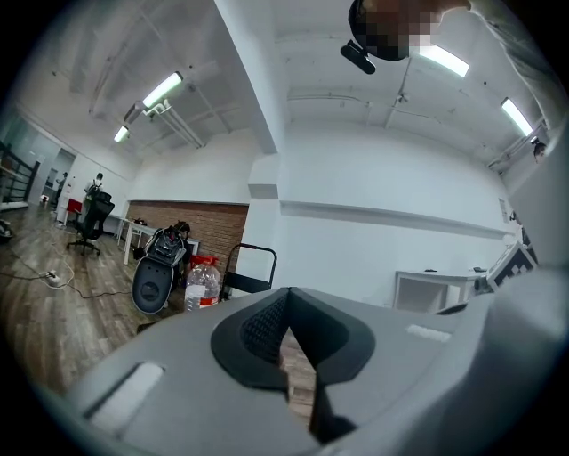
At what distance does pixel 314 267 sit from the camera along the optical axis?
3092mm

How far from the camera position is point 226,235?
382.6cm

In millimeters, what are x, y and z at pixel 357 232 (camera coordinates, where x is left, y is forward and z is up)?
(-1789, 3101, -261)

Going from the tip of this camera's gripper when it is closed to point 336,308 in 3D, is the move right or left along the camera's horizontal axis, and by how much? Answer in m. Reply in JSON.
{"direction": "right", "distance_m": 0.024}

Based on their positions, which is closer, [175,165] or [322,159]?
[322,159]

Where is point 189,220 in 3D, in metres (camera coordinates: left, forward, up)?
(3.400, 4.223, 0.067)

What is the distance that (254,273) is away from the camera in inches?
121.12

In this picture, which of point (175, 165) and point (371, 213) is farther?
point (175, 165)

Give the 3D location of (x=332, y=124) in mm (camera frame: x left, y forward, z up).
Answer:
(-1544, 3697, 3191)

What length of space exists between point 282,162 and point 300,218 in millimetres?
1641

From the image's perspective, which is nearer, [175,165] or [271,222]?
[271,222]

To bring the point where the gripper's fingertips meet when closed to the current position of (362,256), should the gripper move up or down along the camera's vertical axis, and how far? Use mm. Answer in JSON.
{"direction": "down", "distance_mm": 759}

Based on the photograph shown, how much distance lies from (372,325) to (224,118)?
6026 mm

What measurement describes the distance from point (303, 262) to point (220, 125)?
575.9 centimetres

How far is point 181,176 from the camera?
4.605 metres

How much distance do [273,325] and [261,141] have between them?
3.823m

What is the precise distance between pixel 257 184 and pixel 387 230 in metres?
3.501

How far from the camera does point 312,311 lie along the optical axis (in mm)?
83

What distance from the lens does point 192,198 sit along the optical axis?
13.846ft

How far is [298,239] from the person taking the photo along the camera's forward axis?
10.942 feet

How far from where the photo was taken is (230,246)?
3716 mm

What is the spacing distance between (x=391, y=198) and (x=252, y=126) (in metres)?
3.831

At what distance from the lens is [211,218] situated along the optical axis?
4069 millimetres

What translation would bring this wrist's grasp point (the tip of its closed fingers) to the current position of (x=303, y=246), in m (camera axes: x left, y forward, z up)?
(-0.438, 3.156, -0.534)

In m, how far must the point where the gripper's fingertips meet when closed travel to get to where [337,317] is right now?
0.048
